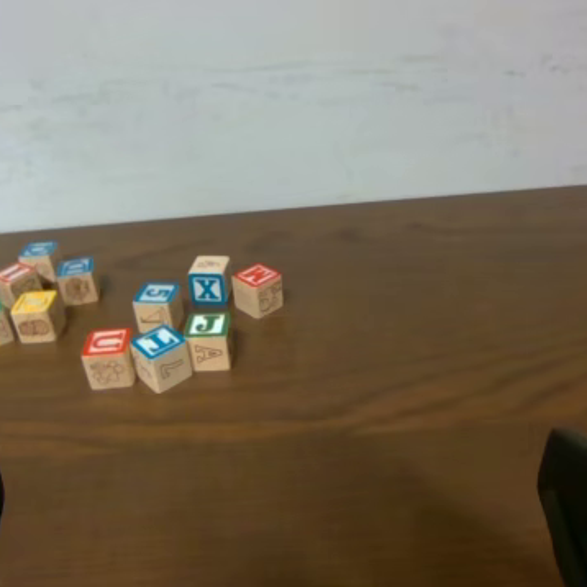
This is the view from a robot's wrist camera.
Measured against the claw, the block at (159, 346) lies left.
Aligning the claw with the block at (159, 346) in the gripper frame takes 6.8 cm left and 11.1 cm down.
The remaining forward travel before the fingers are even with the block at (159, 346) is 23.9 cm.
